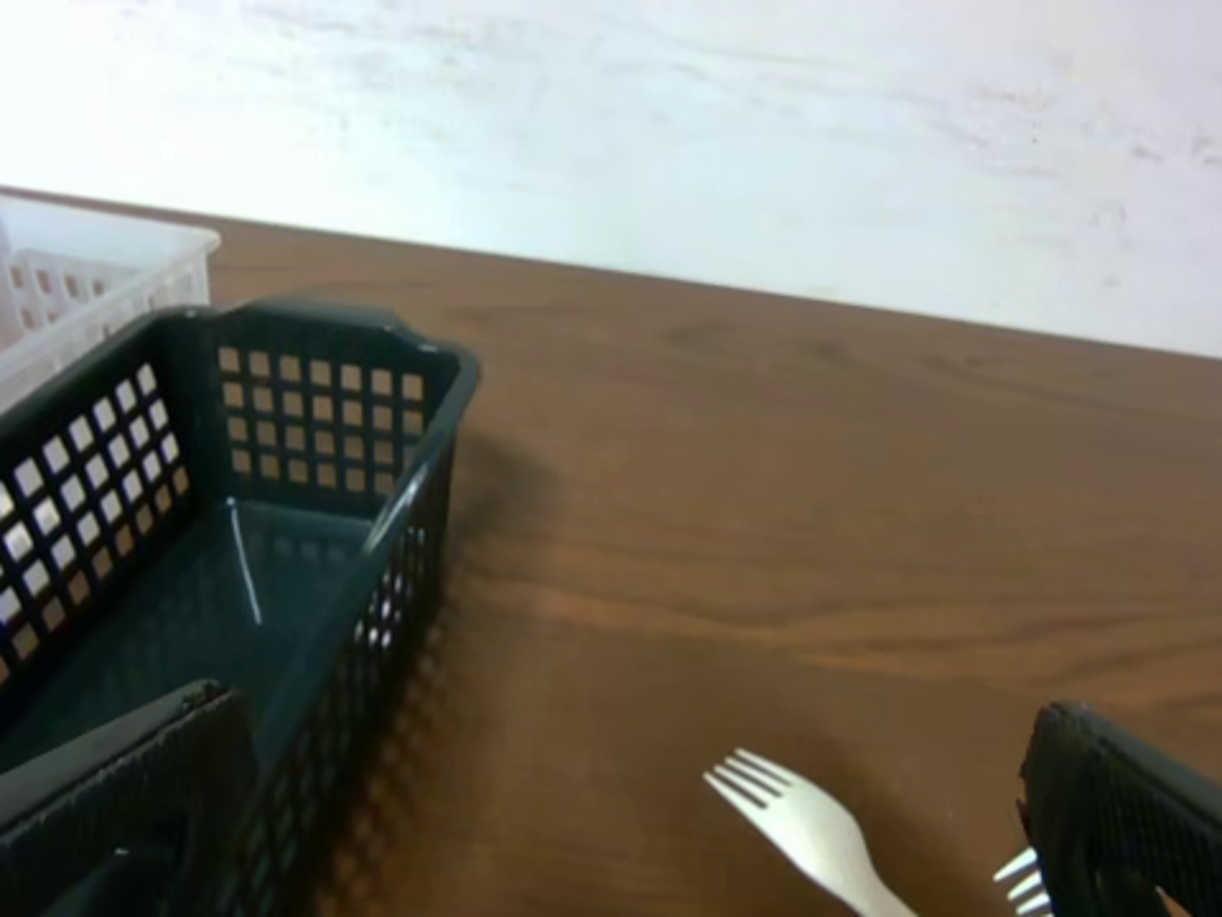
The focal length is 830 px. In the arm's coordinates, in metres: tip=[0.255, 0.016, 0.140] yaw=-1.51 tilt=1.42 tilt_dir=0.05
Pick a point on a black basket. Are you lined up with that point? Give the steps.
Black basket: at (207, 551)
Going straight down, the gripper lands: below the image
Gap right in the image ≈ -0.161 m
Gap up in the image ≈ 0.188 m
Image right, in the arm's axes = (cos(yaw), sin(yaw)) = (cos(-1.51), sin(-1.51)) = (0.061, -0.998)
Image up, in the arm's axes = (-sin(yaw), cos(yaw)) = (0.998, 0.061)
Move = gap right × image right + gap up × image up = -0.161 × (0.061, -0.998) + 0.188 × (0.998, 0.061) = (0.178, 0.172) m
Goal = tip + move = (0.255, 0.016) + (0.178, 0.172) = (0.433, 0.188) m
Length of the move = √(0.178² + 0.172²) = 0.248 m
Lined up (within 0.02 m)? 0.248 ≥ 0.02, so no
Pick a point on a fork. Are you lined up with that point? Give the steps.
Fork: at (813, 824)
Going straight down, the gripper lands: below the image
Gap right in the image ≈ 0.062 m
Gap up in the image ≈ 0.088 m
Image right, in the arm's axes = (cos(yaw), sin(yaw)) = (cos(-1.51), sin(-1.51)) = (0.061, -0.998)
Image up, in the arm's axes = (-sin(yaw), cos(yaw)) = (0.998, 0.061)
Move = gap right × image right + gap up × image up = 0.062 × (0.061, -0.998) + 0.088 × (0.998, 0.061) = (0.092, -0.057) m
Goal = tip + move = (0.255, 0.016) + (0.092, -0.057) = (0.347, -0.041) m
Length of the move = √(0.092² + (-0.057)²) = 0.108 m
Lined up (within 0.02 m)? 0.108 ≥ 0.02, so no
